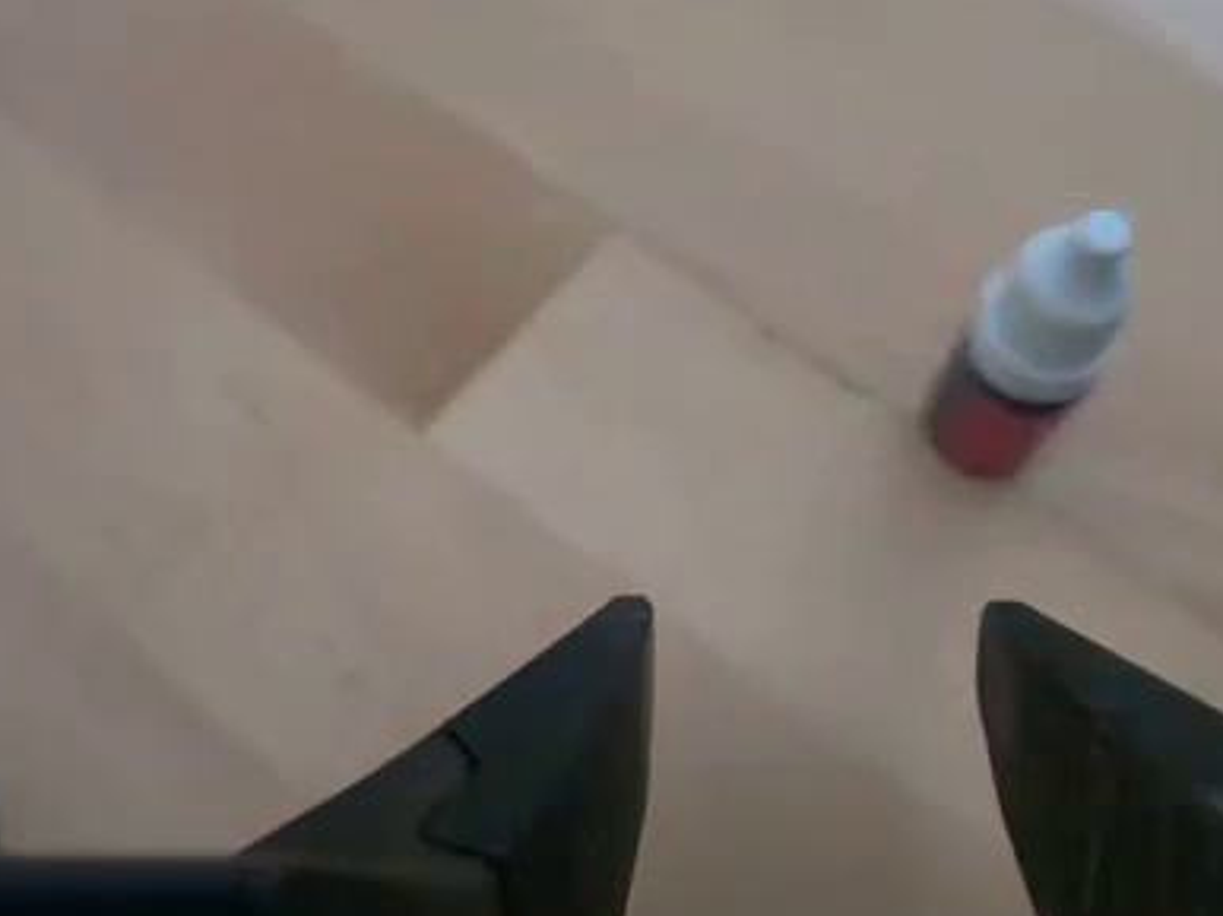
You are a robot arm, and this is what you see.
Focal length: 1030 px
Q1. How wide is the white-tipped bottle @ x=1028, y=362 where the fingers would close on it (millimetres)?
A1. 17

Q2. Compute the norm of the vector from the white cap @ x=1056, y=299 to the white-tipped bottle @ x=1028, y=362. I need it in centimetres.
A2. 1.0

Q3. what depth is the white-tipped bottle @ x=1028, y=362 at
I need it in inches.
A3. 5.1

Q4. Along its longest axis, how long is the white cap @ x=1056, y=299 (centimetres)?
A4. 2.5

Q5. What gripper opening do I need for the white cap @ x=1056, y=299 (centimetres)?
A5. 1.7

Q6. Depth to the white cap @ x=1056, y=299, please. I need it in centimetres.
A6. 12.3

